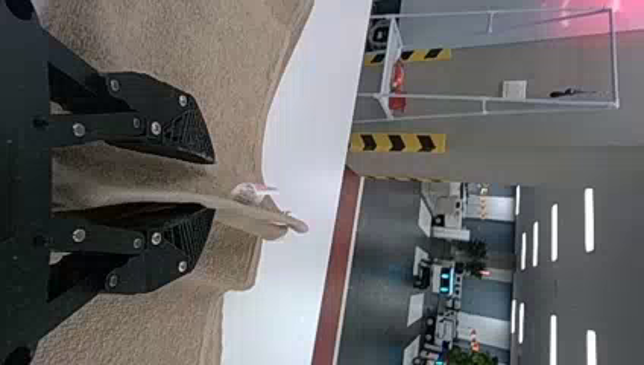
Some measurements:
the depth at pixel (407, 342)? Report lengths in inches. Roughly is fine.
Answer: about 240 in
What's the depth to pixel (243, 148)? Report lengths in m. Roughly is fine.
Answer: about 0.27 m
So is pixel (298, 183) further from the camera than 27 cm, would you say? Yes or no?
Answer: yes
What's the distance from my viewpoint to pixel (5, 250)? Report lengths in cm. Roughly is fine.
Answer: about 10 cm
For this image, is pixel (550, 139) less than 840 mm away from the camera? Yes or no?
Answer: no
